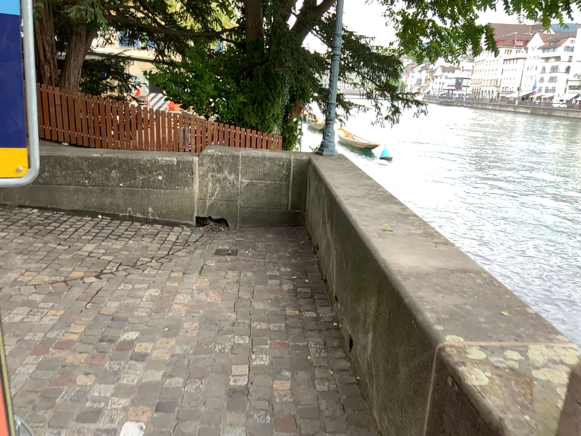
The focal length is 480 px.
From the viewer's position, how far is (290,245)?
4730 mm

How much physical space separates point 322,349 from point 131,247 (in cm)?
226

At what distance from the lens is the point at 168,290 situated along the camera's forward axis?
339 cm

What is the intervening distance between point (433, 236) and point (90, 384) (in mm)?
1829

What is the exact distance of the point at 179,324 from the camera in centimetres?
289

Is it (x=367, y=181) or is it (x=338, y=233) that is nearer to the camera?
(x=338, y=233)

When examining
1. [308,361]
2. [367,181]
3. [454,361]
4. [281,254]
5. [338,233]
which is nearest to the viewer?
[454,361]

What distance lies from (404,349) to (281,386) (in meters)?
0.84

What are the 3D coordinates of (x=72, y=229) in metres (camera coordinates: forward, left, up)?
(4.59, 2.02, -0.11)

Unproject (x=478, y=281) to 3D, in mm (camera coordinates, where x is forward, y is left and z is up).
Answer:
(1900, -758, -249)

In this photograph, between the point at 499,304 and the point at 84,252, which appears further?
the point at 84,252

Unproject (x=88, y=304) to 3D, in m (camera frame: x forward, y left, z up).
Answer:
(3.08, 1.25, -0.55)

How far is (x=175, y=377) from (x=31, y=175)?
125cm

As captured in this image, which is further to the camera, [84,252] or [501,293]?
[84,252]

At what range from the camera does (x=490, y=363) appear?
132cm

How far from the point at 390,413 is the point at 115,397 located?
1.21 metres

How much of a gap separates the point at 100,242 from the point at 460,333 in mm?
3584

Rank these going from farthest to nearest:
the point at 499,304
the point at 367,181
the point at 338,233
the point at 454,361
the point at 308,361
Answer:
1. the point at 367,181
2. the point at 338,233
3. the point at 308,361
4. the point at 499,304
5. the point at 454,361

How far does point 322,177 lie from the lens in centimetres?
414

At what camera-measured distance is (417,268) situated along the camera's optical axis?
2010mm

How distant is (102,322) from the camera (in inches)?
112

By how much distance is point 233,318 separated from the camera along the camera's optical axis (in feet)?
9.96

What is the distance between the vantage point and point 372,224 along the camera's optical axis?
2.63m
